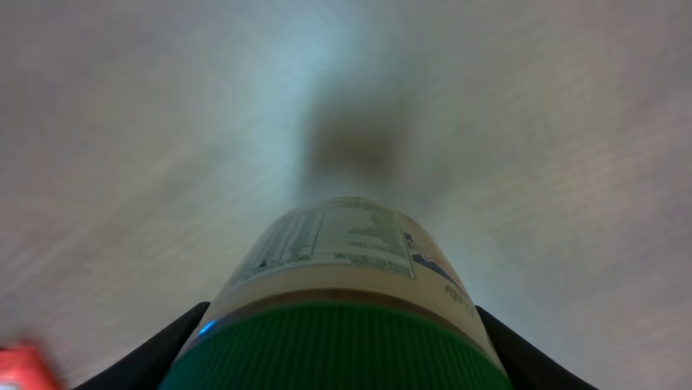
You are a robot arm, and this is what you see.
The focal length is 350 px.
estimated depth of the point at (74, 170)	26.2 cm
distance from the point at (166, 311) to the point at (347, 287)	28.6 cm
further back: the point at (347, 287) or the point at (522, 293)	the point at (522, 293)
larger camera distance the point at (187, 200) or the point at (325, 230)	the point at (187, 200)
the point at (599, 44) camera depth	24.7 cm
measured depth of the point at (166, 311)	29.4 cm
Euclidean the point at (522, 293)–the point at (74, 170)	37.0 cm
